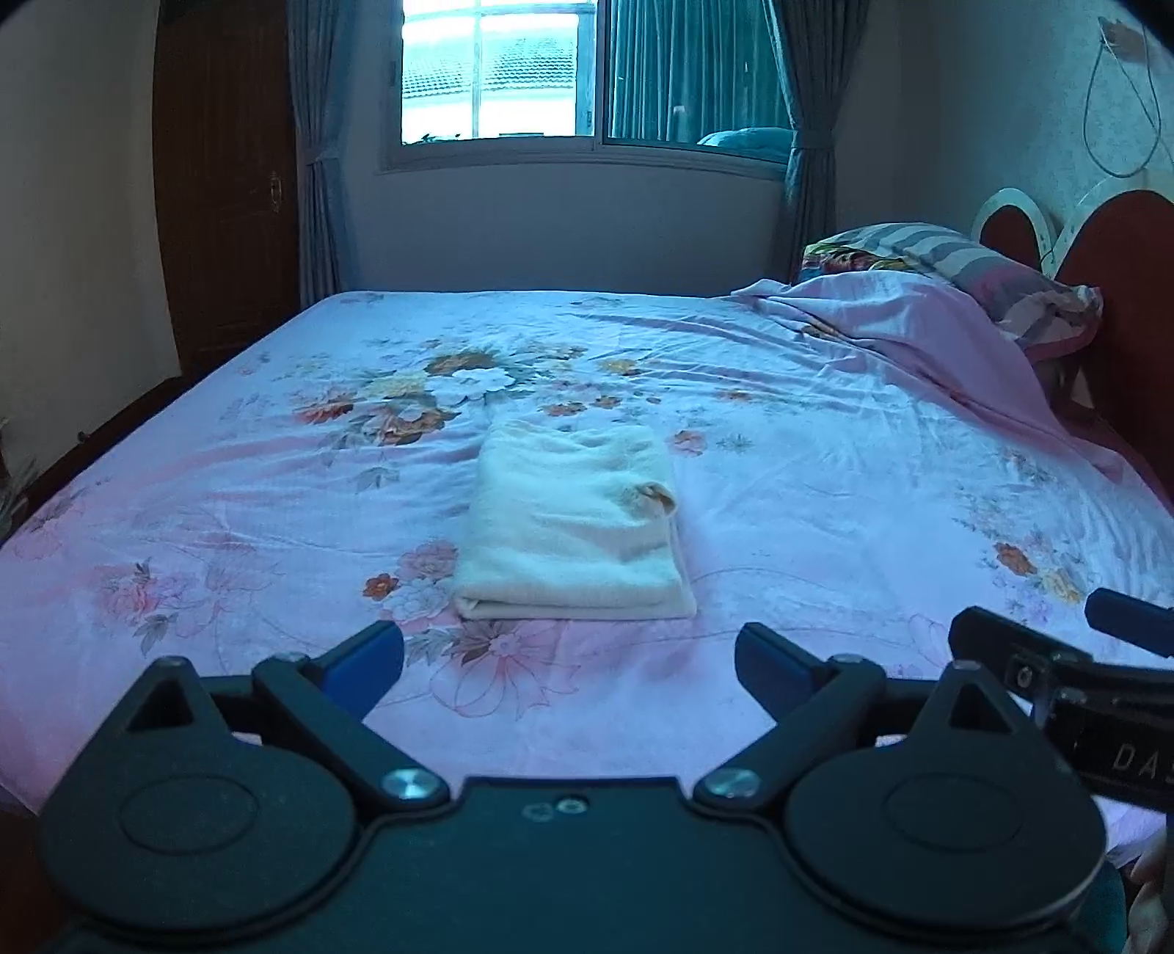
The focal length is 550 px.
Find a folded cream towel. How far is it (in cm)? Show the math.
Pixel: (577, 525)
Opposite edges: (465, 519), (671, 520)
Apparent size = √((671 − 465)² + (520 − 519)²) = 206 px
True size ≈ 18.0 cm
Depth = focal length × true size / apparent size = 550 × 18.0 / 206 = 48.1 cm
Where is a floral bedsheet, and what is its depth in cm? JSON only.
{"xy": [808, 470], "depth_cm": 62.4}
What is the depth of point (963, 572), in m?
0.46
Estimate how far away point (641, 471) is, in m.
0.54
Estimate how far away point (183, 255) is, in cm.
197.6
